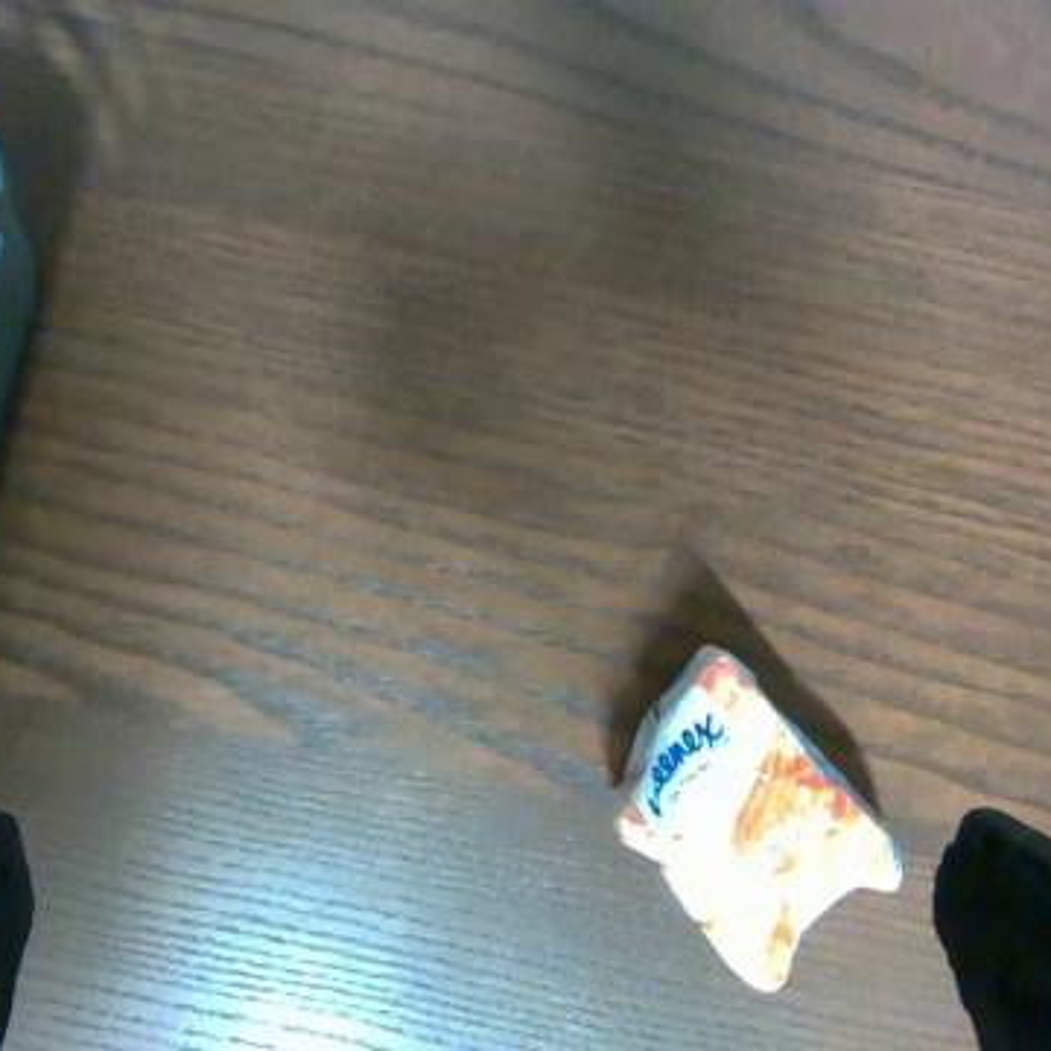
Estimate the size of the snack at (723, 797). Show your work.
Actual size: about 6.0 cm
Edges: (650, 712), (820, 912)
Size in the image = sqrt((820 - 650)^2 + (912 - 712)^2) = 262 px
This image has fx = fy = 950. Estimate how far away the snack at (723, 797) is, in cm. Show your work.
Depth = focal length * actual size / size in the image = 950 * 6.0 / 262 = 21.8 cm
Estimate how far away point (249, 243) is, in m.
0.27
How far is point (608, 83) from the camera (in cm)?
27.6
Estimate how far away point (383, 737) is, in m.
0.26
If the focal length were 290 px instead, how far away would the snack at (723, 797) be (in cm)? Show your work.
Depth = focal length * actual size / size in the image = 290 * 6.0 / 262 = 6.6 cm
